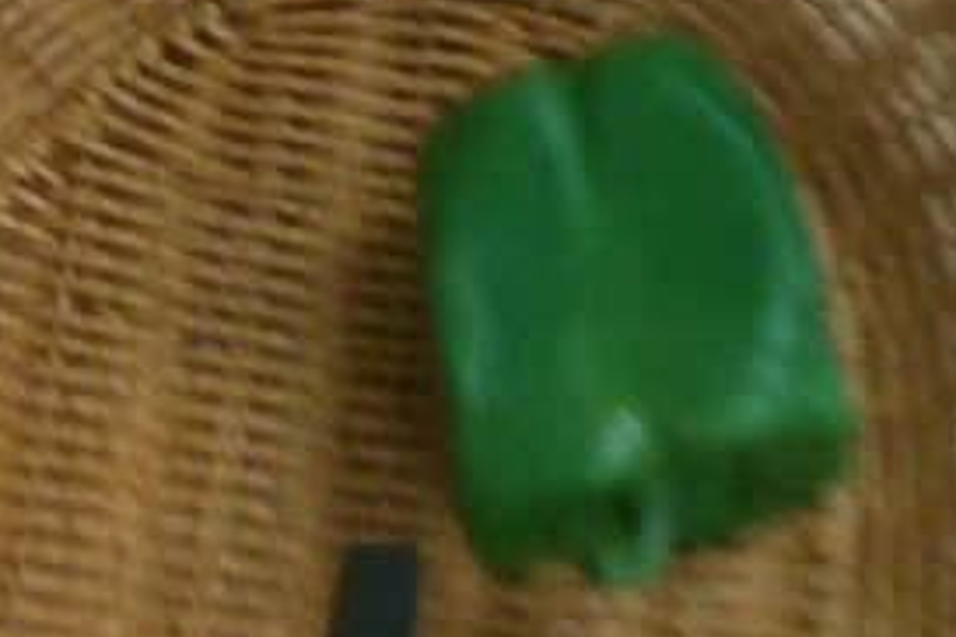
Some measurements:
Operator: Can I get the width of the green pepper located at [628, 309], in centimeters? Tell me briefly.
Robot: Something like 5.9 centimetres.
